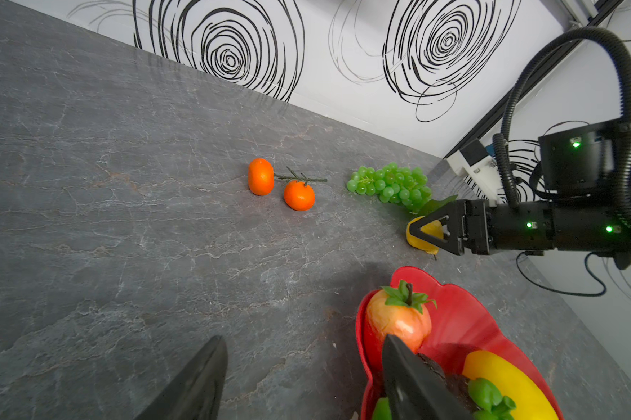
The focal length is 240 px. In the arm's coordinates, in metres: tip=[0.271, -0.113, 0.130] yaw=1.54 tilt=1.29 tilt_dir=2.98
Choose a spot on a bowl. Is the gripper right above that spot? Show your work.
Bowl: pixel (465, 332)
Going straight down, the gripper lands at: (228, 405)
Gap right in the picture ≈ 0.266 m
Gap up in the picture ≈ 0.077 m
Picture right, in the arm's axes = (cos(yaw), sin(yaw)) = (cos(1.54), sin(1.54)) = (0.031, 1.000)
Picture up, in the arm's axes = (-sin(yaw), cos(yaw)) = (-1.000, 0.031)
Move = gap right × picture right + gap up × picture up = 0.266 × (0.031, 1.000) + 0.077 × (-1.000, 0.031) = (-0.069, 0.268) m
New position = tip + move = (0.271, -0.113) + (-0.069, 0.268) = (0.202, 0.155) m
Length of the move = √((-0.069)² + 0.268²) = 0.277 m
Lined up (within 0.02 m)? 0.277 ≥ 0.02, so no
